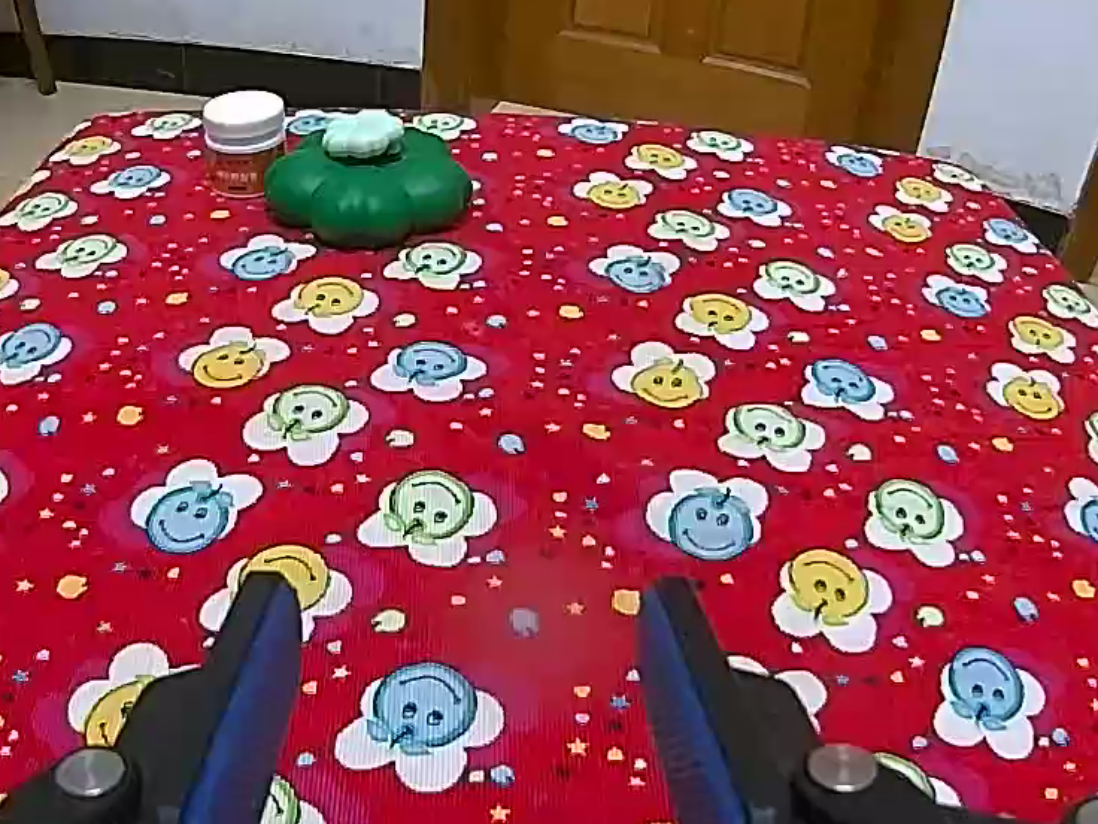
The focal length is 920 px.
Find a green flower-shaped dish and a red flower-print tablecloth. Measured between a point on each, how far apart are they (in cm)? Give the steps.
Green flower-shaped dish: at (366, 184), depth ≈ 40.1 cm
Red flower-print tablecloth: at (537, 420), depth ≈ 31.1 cm
Gap across the image ≈ 12.1 cm
Depth gap = 40.1 - 31.1 = 9.0 cm
Straight-line distance = √(gap across the image² + depth gap²) = √(12.1² + 9.0²) = 15.1 cm
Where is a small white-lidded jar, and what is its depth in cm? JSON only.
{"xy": [242, 139], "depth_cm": 41.9}
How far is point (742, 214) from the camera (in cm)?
44.3
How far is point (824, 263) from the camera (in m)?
0.41
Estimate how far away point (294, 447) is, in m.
0.30
